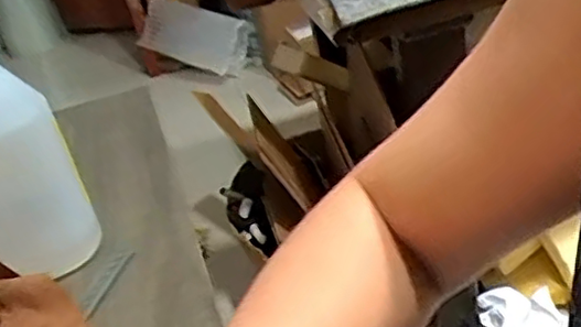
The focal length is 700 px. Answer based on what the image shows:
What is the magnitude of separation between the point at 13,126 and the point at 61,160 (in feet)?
0.17

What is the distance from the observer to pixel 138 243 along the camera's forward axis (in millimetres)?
523

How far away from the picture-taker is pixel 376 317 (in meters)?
0.32

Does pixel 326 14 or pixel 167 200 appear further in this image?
pixel 326 14

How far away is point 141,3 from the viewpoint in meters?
2.40

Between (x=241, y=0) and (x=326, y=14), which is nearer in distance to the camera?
(x=326, y=14)

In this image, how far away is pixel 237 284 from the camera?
1612mm

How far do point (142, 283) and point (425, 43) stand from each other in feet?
1.98

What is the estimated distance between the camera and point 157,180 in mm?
584

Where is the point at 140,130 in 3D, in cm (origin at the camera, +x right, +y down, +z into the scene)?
(-14.7, -3.2, 68.9)

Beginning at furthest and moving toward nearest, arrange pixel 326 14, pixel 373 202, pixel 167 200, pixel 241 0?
pixel 241 0, pixel 326 14, pixel 167 200, pixel 373 202

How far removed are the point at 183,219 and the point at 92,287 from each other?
0.10m

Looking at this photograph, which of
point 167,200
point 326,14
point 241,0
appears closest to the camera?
point 167,200

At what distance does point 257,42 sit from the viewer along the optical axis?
2586 mm

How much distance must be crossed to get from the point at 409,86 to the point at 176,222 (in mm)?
559

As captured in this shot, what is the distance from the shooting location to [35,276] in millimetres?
477

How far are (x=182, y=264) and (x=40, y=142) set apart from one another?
0.436 feet

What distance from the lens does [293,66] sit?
1396mm

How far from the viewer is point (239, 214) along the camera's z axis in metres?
1.35

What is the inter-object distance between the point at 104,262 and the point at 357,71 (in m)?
0.79

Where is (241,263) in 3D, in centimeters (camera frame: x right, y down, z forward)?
(-11.4, 23.7, 164.2)

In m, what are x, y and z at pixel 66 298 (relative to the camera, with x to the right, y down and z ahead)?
(-0.150, 0.091, 0.471)

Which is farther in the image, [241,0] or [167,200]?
[241,0]
